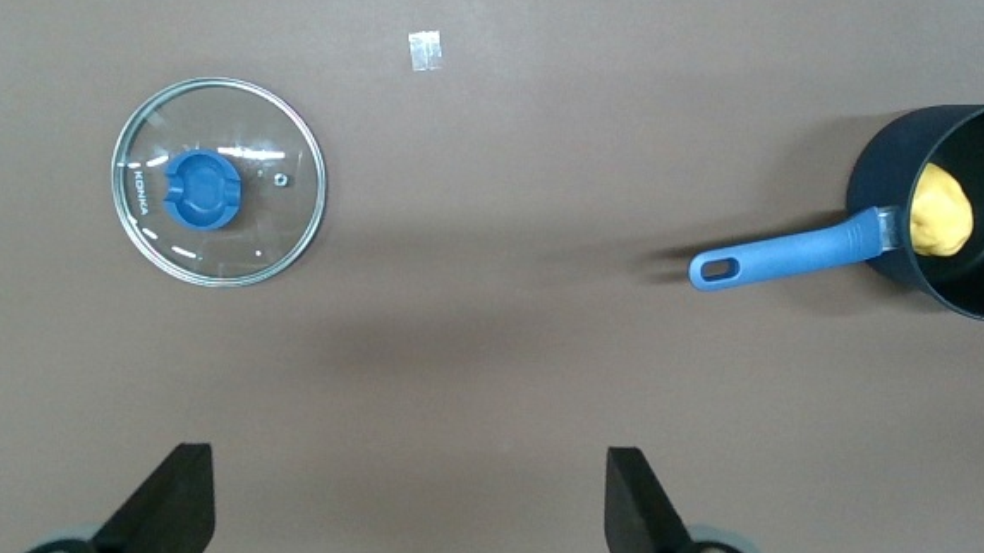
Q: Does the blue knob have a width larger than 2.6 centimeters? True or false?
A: true
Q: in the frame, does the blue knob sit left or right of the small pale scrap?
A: left
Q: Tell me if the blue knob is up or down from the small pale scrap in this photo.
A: down
